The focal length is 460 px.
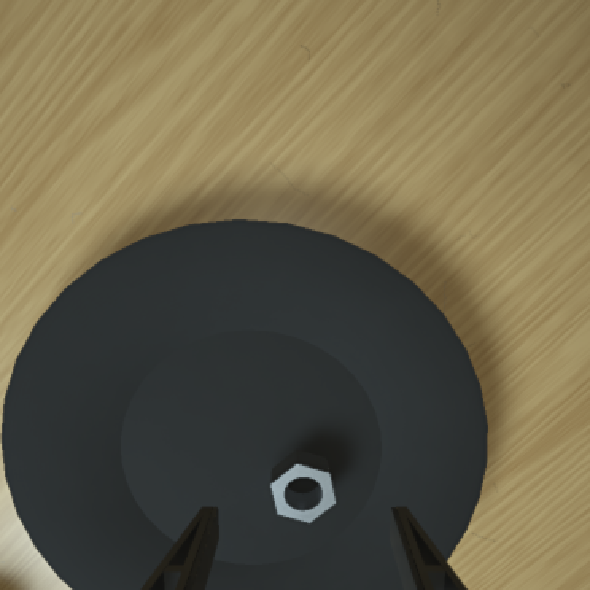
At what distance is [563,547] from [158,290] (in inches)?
9.13

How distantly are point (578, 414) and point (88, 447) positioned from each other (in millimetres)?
221

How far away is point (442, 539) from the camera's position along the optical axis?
19.6 centimetres

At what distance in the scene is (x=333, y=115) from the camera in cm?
18.3

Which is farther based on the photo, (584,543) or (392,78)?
(584,543)

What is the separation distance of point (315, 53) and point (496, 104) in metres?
0.071

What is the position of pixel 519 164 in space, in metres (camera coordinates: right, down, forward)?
(0.089, -0.050, 0.187)

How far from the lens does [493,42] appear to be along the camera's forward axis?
181 mm

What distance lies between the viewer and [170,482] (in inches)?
7.88

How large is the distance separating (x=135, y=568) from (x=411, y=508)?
130 mm

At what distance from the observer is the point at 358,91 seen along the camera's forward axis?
0.597 ft

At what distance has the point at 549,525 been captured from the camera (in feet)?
0.696

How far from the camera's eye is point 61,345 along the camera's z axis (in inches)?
7.09

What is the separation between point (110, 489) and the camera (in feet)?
0.647

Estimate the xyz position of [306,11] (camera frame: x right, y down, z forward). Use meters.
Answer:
(0.004, -0.099, 0.178)
